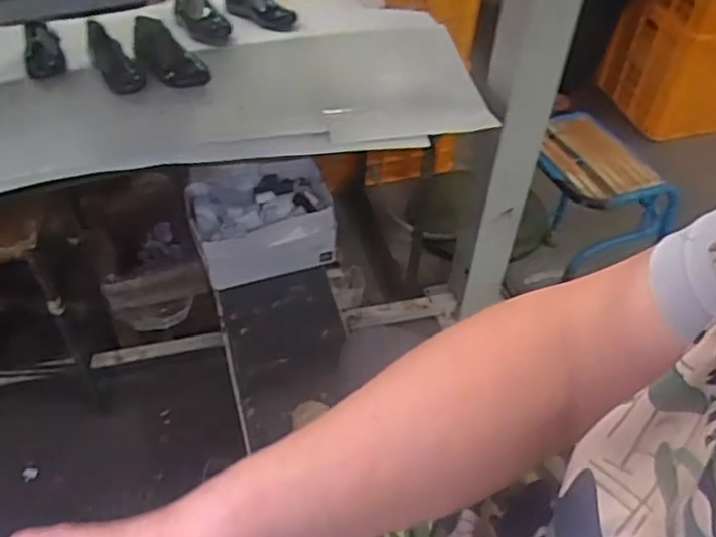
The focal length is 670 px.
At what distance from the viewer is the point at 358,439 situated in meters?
0.362

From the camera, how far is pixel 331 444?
36.1cm

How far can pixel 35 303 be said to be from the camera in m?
1.558

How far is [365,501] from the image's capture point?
1.177 ft

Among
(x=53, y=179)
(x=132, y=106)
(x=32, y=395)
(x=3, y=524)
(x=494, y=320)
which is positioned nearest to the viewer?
(x=494, y=320)

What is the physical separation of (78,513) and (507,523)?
123.9 centimetres

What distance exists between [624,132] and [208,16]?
156.3cm

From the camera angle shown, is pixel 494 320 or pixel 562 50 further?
pixel 562 50

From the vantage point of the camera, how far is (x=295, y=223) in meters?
1.395

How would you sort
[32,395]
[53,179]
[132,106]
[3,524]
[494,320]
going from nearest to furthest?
[494,320], [53,179], [132,106], [3,524], [32,395]

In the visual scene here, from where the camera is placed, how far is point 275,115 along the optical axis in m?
1.383

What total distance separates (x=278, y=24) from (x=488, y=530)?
3.933 feet

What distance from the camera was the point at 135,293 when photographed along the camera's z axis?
1.575m

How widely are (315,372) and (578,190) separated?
69.0cm

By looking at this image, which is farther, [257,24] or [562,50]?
[257,24]

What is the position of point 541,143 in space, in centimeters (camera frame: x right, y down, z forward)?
(37.4, -25.6, 146.8)

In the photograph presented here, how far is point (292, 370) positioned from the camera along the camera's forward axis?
4.445 ft

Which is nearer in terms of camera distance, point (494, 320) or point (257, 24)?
point (494, 320)

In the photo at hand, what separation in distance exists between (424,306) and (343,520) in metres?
1.436

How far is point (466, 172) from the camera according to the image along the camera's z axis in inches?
84.23

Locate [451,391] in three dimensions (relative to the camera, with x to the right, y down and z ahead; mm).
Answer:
(50, 68, 374)

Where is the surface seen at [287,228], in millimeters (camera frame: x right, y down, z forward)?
(-147, -82, 1390)

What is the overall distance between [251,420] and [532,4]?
0.894 m
